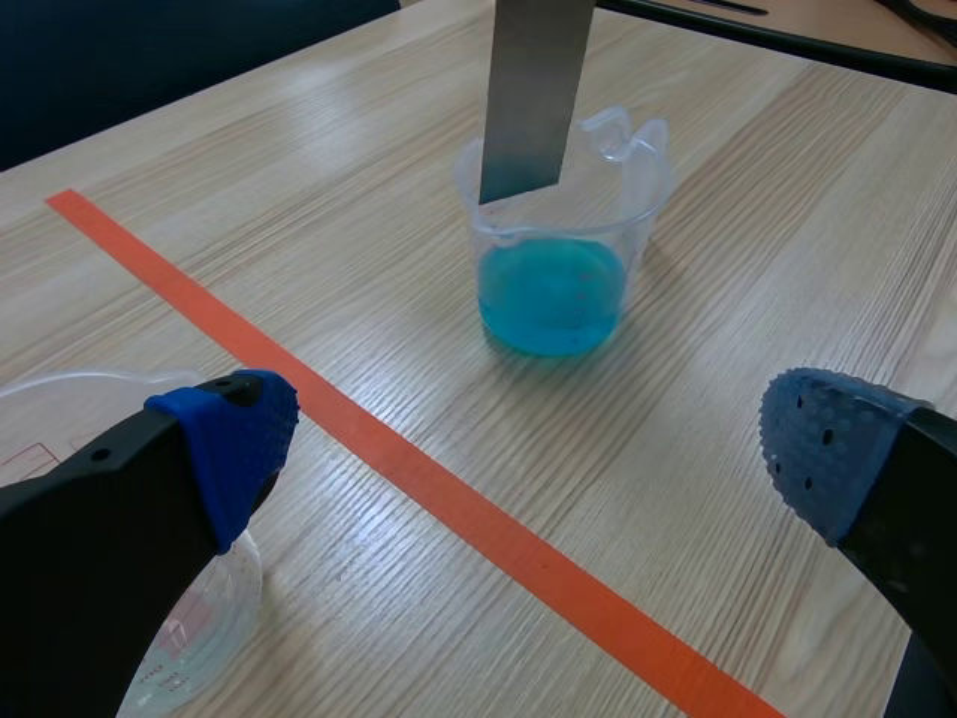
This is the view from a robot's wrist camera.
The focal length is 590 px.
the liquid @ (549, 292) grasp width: 2.6 inches.
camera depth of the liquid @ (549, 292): 10.2 inches.
